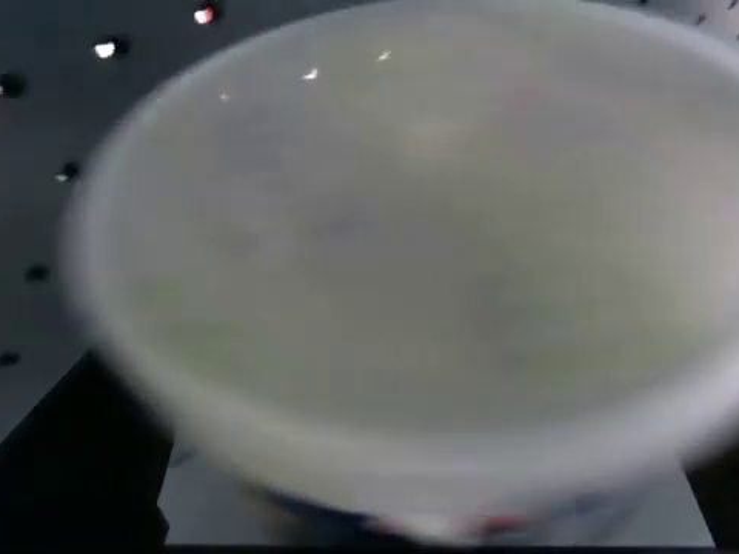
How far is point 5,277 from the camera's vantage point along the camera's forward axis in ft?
0.541

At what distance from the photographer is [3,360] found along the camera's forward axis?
0.607 feet

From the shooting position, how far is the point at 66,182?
0.157 m

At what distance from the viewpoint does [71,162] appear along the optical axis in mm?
154

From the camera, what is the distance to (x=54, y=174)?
0.504 ft

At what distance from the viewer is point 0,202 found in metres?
0.151

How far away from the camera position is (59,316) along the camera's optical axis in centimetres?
18.3

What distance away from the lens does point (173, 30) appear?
14.7 cm

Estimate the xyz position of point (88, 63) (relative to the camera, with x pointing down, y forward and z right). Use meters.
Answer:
(-0.059, 0.141, -0.077)

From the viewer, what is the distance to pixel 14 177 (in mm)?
149
